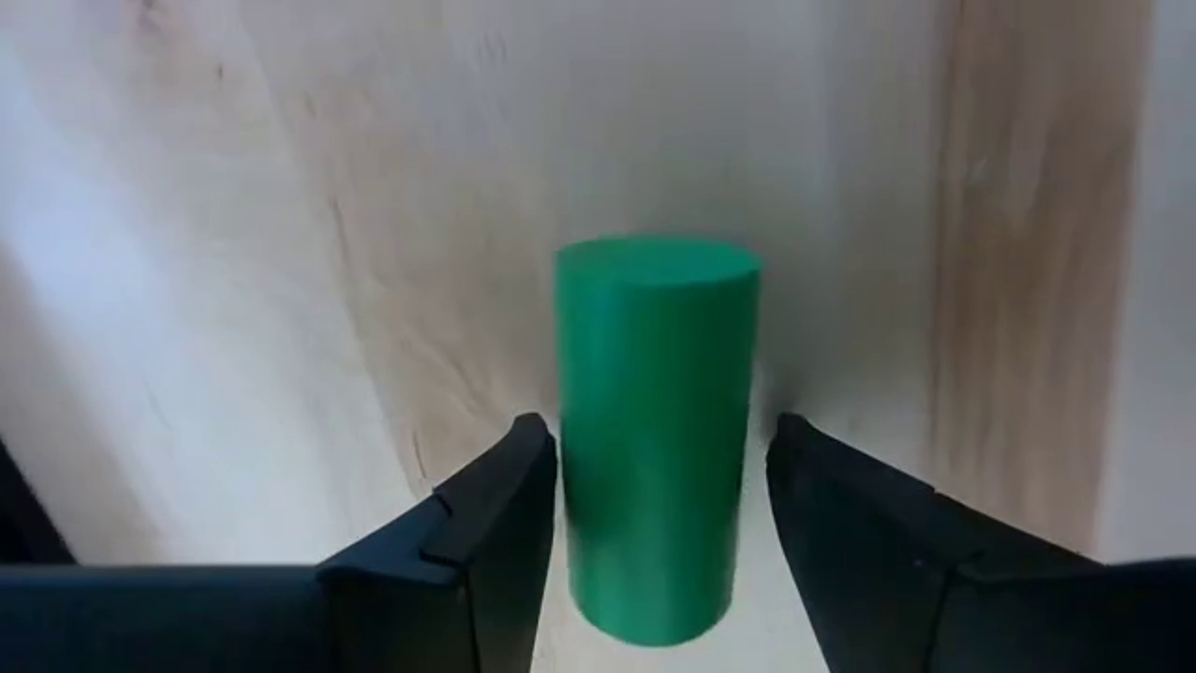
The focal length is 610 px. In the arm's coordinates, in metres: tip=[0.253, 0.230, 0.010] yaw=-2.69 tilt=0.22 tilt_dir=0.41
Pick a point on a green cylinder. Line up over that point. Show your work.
Green cylinder: at (658, 292)
Spot straight below the gripper: (659, 447)
Offset right in the image ~ 0.002 m
Offset up in the image ~ 0.034 m
Image right, in the arm's axes = (cos(yaw), sin(yaw)) = (cos(-2.69), sin(-2.69)) = (-0.900, -0.436)
Image up, in the arm's axes = (-sin(yaw), cos(yaw)) = (0.436, -0.900)
Move = offset right * image right + offset up * image up = 0.002 * (-0.900, -0.436) + 0.034 * (0.436, -0.900) = (0.013, -0.031) m
Target = tip + move = (0.253, 0.230) + (0.013, -0.031) = (0.266, 0.199) m
Distance to move = sqrt(0.013**2 + (-0.031)**2) = 0.034 m
Lined up before moving (within 0.02 m)? 0.034 >= 0.02, so no
